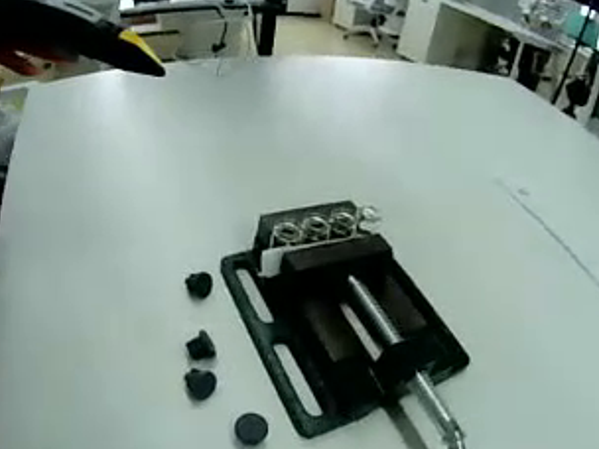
**Give me the depth of the vise at (349,314). (in cm)**
26.8 cm

**How far does the spot at (251,316) sit from the vise at (349,314), in cm?**
6.6 cm

**nearer the camera? the spot at (560,353) or the spot at (381,87)**
the spot at (560,353)

